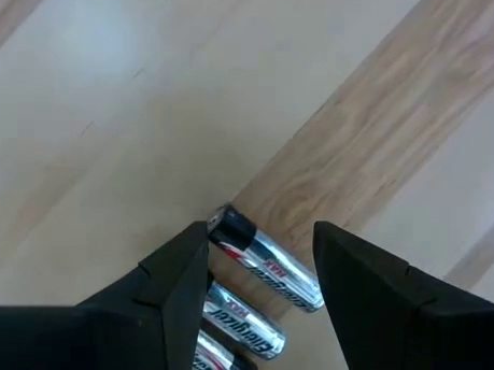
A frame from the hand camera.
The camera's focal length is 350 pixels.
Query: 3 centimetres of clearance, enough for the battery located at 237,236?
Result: yep
